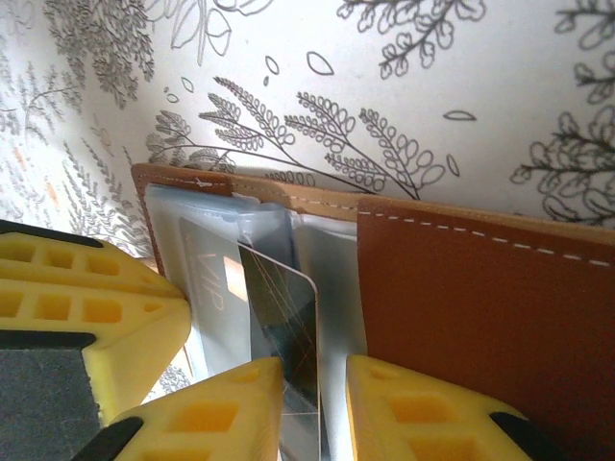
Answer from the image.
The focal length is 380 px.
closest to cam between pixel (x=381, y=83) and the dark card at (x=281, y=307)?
Pixel (x=381, y=83).
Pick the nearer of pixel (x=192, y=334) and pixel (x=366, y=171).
Pixel (x=366, y=171).
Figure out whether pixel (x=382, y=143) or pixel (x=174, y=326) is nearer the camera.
Pixel (x=382, y=143).
